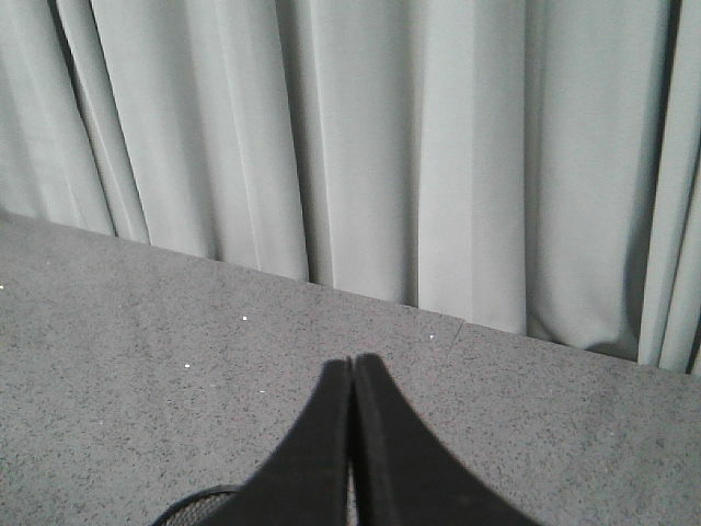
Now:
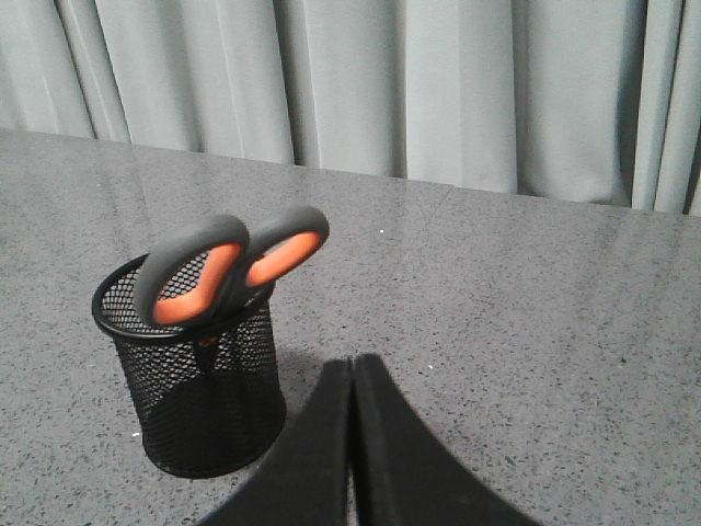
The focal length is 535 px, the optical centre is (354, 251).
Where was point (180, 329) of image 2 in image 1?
out of view
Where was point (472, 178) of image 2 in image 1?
[482, 314]
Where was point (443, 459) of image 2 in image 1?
on the gripper
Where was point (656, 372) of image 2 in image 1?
out of view
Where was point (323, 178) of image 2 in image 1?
[337, 303]
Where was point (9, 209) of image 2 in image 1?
[33, 338]
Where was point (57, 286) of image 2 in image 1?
[82, 453]
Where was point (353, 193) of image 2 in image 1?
[366, 327]
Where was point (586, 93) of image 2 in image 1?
[595, 247]
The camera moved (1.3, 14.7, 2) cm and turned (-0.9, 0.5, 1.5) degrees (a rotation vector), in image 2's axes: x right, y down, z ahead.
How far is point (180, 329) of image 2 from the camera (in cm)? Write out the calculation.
In image 1: out of view, so can't triangulate
Depth ≈ 24.2 cm
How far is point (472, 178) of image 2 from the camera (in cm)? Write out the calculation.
In image 1: (482, 314)
Lens distortion: small
With the camera's turn undone = (482, 314) rotated by (0.9, -0.5, -1.5) degrees = (478, 302)
Disparity in y = 302 - 178 = 124 px
Pixels from centre = 302 - 251 = 51 px
Depth = (focal length * move down - pixels from centre * move ahead) / disparity = (535 * 14.7 - 51 * 2) / 124 = (7864.5 - 102) / 124 = 7762.5 / 124 = 62.6 cm
